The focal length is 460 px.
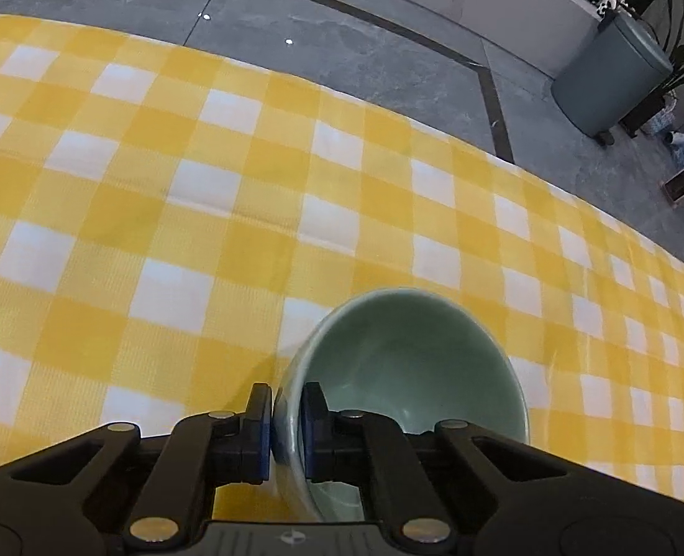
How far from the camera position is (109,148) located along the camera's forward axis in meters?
0.196

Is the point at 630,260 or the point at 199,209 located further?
the point at 630,260

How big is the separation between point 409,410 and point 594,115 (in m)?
1.480

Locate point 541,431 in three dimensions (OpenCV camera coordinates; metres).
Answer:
(0.112, 0.083, 0.229)

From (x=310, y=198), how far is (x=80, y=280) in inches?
4.59

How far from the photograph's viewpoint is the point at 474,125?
1055 millimetres

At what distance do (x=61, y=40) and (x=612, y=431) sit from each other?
42.1 centimetres

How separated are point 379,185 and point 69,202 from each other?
6.33 inches

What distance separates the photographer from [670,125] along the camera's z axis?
1.717 meters

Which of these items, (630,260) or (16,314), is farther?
(630,260)

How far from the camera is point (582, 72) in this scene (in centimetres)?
124.4

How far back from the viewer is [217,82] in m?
0.241

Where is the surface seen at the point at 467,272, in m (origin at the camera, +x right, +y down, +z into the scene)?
(0.070, -0.003, 0.252)

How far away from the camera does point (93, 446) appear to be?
0.081m

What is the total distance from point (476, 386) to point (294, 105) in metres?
0.182

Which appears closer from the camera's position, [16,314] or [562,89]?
[16,314]

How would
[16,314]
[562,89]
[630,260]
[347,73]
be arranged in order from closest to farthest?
[16,314], [630,260], [347,73], [562,89]

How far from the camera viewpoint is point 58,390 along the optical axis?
0.479ft

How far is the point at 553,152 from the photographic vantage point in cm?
117.3

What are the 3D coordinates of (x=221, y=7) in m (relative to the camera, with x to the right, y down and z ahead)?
(-0.258, -0.617, 0.901)

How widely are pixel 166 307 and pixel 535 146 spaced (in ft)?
3.926

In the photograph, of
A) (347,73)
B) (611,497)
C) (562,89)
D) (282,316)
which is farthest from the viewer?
(562,89)

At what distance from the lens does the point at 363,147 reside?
0.261 metres
